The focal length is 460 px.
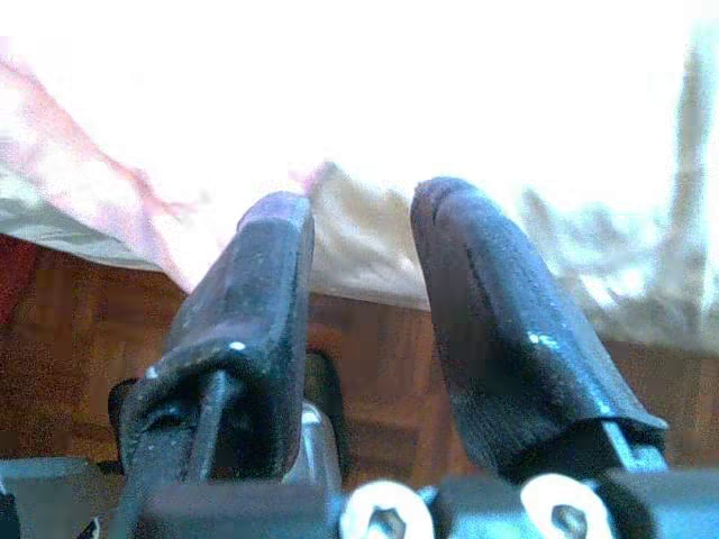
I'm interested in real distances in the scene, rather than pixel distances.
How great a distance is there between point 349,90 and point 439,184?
0.159 m

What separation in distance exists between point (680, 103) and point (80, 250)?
42.8 centimetres

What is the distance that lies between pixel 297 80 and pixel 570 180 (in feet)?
0.487

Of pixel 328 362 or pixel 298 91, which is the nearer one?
pixel 298 91

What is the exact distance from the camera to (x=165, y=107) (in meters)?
0.222

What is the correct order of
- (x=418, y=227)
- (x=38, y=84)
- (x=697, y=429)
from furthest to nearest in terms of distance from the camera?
(x=697, y=429) → (x=38, y=84) → (x=418, y=227)

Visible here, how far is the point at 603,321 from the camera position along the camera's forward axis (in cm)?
27.1

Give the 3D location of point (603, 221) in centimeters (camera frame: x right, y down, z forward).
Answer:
(13.3, -2.3, 23.7)

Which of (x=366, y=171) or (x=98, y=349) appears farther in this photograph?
(x=98, y=349)

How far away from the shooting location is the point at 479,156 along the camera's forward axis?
231mm

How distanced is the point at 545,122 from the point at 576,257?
0.076 metres

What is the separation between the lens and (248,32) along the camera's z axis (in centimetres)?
21.7

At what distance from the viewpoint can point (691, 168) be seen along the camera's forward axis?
0.228 m

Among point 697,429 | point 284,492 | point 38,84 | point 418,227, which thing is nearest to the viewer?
point 284,492

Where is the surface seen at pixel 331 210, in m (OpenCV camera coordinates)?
(-0.012, -0.029, 0.243)

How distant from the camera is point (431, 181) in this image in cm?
9.3

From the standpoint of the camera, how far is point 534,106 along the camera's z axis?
0.225 m

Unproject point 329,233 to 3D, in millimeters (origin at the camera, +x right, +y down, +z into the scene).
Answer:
(-14, -17, 250)

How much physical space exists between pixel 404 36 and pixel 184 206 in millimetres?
144

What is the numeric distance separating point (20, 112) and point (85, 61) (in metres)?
0.041

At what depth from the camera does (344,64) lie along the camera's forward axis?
0.741 feet

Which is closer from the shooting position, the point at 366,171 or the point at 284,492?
the point at 284,492

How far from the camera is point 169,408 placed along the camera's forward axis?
0.199 feet
